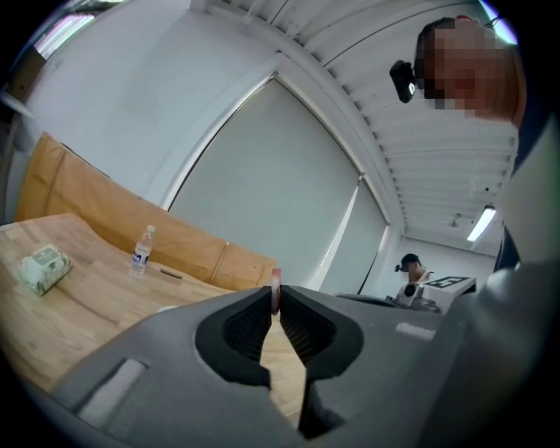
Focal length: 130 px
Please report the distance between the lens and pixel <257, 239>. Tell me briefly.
In camera coordinates, pixel <257, 239> has a depth of 1.11 meters.
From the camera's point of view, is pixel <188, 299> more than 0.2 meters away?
Yes.
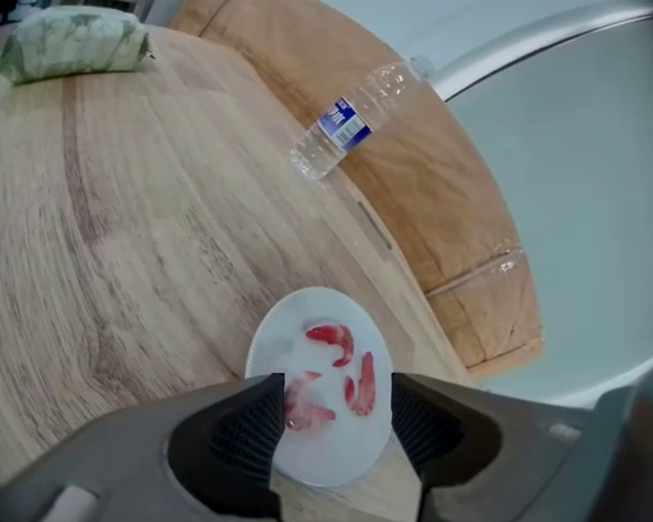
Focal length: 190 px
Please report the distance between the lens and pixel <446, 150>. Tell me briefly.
In camera coordinates, pixel <446, 150> has a depth of 0.34 meters.
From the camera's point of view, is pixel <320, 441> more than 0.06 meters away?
Yes.
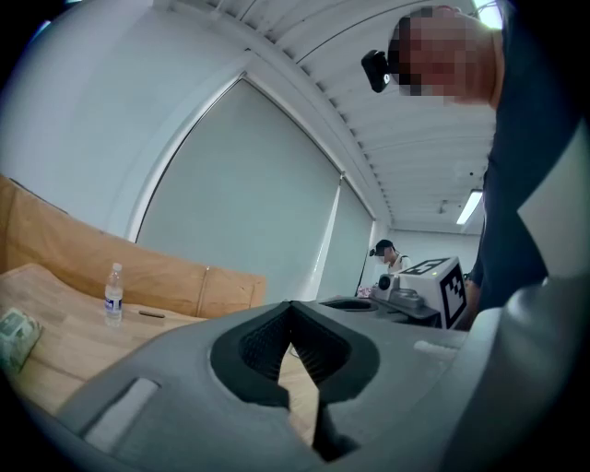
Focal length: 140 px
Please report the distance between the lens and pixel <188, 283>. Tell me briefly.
In camera coordinates, pixel <188, 283> has a depth of 0.59 meters.
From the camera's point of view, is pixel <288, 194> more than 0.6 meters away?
Yes.
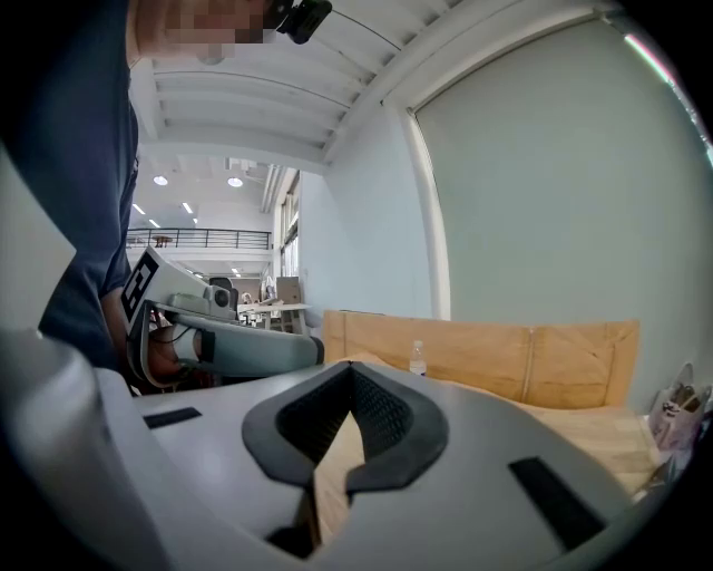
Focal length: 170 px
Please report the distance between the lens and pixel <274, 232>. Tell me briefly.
In camera coordinates, pixel <274, 232> has a depth of 5.71 meters.
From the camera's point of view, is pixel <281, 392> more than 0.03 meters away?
Yes.
